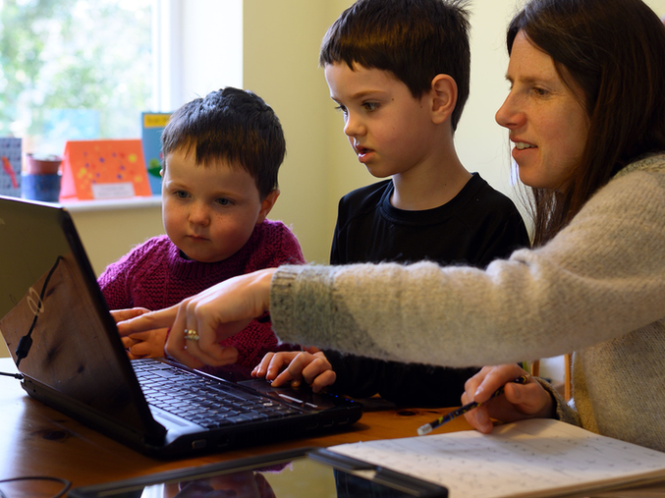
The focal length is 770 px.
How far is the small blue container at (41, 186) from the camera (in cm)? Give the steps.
Opposite edges: (21, 188), (60, 188)
Actual size ≈ 10.9 cm
Size in the image = 60 - 21 = 39 px
Distance from the camera = focal length · actual size / size in the image = 770 · 10.9 / 39 = 215.2 cm
